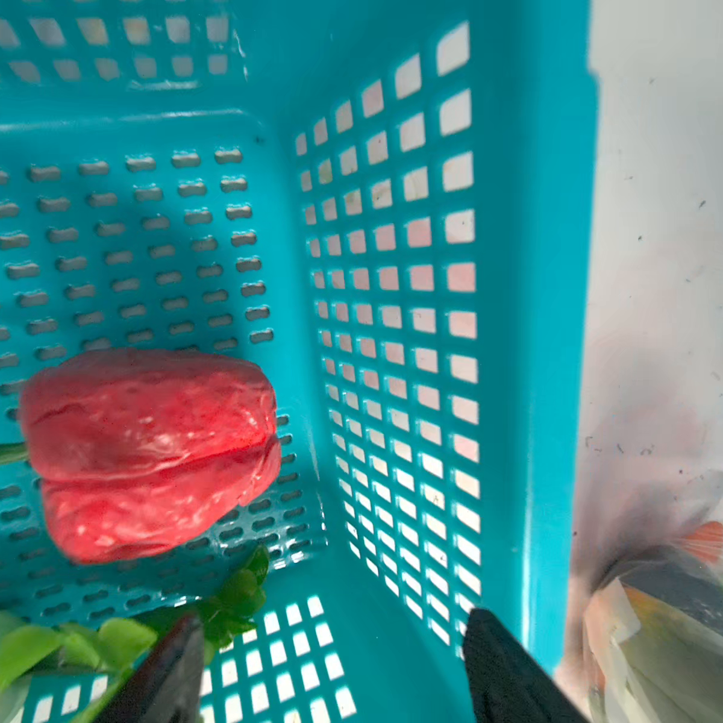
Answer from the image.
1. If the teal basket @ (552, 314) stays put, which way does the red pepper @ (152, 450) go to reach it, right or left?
right
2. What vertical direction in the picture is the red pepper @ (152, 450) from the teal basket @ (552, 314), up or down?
down
